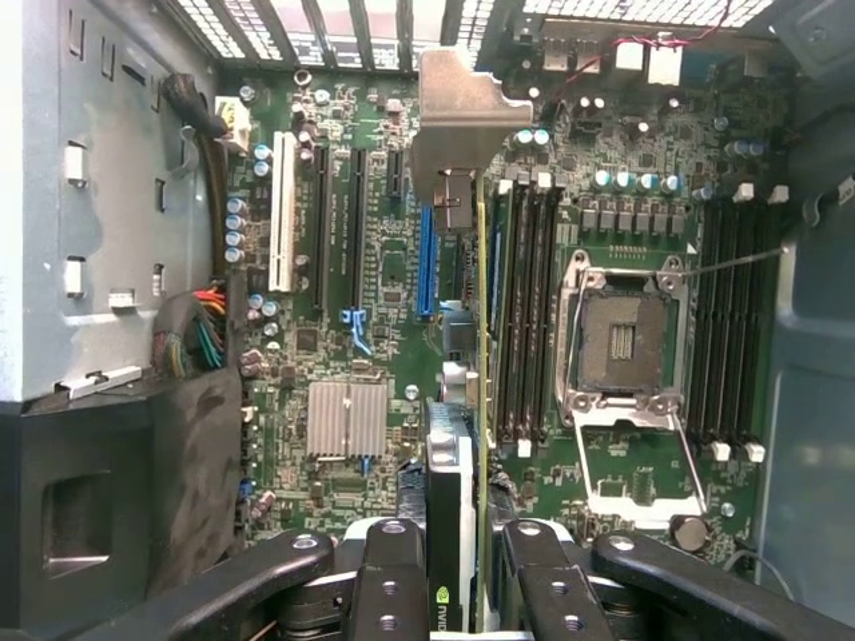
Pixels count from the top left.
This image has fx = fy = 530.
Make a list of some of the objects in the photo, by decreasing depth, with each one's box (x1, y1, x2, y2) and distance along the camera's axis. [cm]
1. metal CPU socket: [577, 291, 671, 394], 30.7 cm
2. green motherboard: [230, 67, 788, 562], 30.4 cm
3. silver heatsink: [307, 382, 387, 457], 30.2 cm
4. multicolored wire bundle: [152, 287, 226, 379], 24.4 cm

